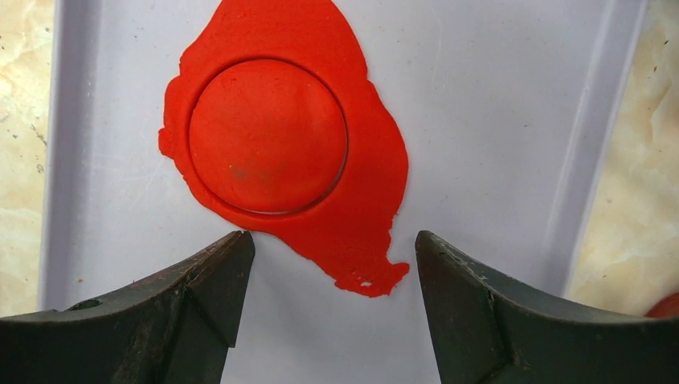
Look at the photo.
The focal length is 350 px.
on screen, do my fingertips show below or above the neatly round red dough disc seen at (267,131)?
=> below
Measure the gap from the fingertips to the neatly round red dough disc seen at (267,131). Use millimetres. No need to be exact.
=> roughly 53 millimetres
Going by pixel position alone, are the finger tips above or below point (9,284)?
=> above
